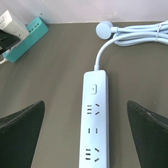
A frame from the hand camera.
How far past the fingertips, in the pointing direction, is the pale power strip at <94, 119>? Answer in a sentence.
Ignoring sideways offset, the pale power strip at <94, 119> is ahead of the fingertips along the gripper's axis by 2.2 centimeters.
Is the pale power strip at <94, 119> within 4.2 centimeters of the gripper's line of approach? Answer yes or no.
no
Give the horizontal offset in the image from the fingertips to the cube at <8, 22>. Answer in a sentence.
The TCP must translate sideways to align with the cube at <8, 22>, by 19.9 centimeters to the left.
